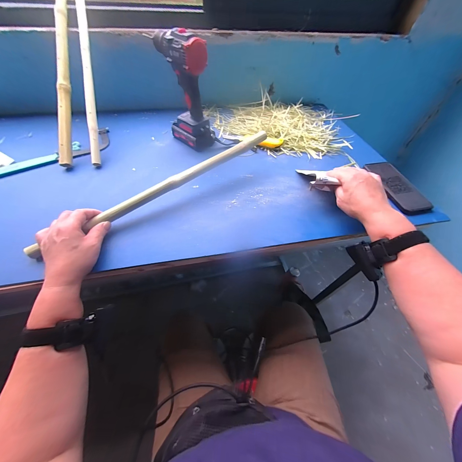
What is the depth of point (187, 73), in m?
0.457
